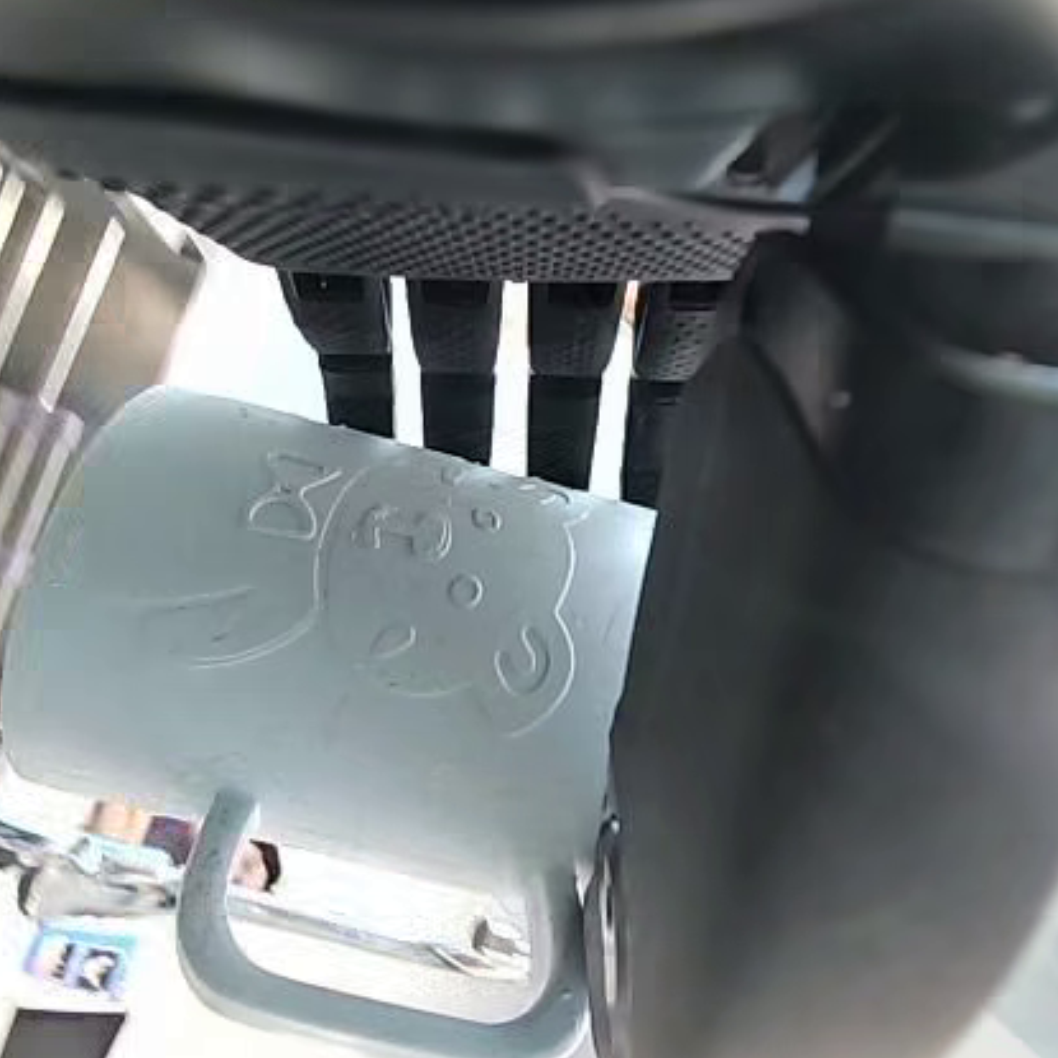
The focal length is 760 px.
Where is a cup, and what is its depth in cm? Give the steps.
Position in the image: (342, 646)
Endpoints: (260, 1022), (373, 436)
Span in pixels = sqrt((373 - 260)^2 + (1022 - 436)^2) = 597 px
Real span: about 8.2 cm
Depth = focal length * real span / span in pixels = 760 * 8.2 / 597 = 10.4 cm
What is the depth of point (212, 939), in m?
0.101
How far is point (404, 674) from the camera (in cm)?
10.5
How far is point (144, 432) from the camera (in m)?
0.113
